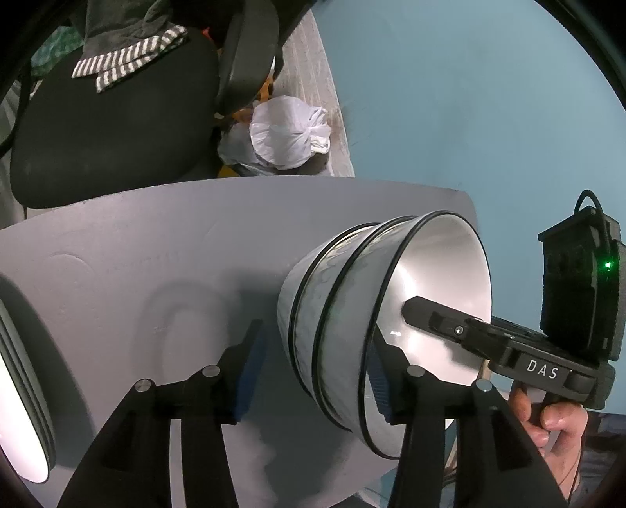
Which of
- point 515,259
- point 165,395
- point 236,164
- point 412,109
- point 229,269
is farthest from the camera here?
point 236,164

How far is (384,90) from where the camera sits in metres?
0.384

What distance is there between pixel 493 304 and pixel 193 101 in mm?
595

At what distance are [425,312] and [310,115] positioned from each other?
551mm

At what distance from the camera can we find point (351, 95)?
0.469 meters

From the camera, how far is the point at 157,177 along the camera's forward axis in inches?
12.31

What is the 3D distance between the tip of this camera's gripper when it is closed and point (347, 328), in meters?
0.054

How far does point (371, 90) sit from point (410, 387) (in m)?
0.551

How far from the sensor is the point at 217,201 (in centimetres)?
13.9

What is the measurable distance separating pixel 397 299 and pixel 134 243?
174mm

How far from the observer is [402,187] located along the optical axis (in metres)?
0.218

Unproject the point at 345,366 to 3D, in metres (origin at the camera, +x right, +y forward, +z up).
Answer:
(0.011, 0.076, -0.036)

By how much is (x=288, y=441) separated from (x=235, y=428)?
0.053 m

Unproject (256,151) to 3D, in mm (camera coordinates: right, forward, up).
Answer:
(-145, 548, 283)

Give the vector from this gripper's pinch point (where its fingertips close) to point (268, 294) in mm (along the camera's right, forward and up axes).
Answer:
(-30, 27, 14)

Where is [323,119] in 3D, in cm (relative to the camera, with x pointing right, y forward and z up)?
(2.7, 52.5, 36.1)

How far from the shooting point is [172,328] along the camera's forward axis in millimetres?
126

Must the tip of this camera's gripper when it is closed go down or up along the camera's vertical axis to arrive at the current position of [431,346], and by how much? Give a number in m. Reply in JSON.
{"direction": "down", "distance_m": 0.022}

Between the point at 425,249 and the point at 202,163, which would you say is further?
the point at 202,163

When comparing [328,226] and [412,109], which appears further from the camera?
[412,109]

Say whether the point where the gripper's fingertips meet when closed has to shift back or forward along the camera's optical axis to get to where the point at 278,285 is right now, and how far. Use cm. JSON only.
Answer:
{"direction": "forward", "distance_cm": 3.0}

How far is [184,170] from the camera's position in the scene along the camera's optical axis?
0.342m

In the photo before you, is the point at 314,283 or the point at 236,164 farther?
the point at 236,164

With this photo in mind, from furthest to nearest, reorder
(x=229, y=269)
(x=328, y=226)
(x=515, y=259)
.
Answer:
(x=515, y=259) > (x=328, y=226) > (x=229, y=269)

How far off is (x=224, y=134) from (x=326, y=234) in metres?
0.549

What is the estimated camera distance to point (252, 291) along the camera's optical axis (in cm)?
15.2

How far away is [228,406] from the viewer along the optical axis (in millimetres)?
64
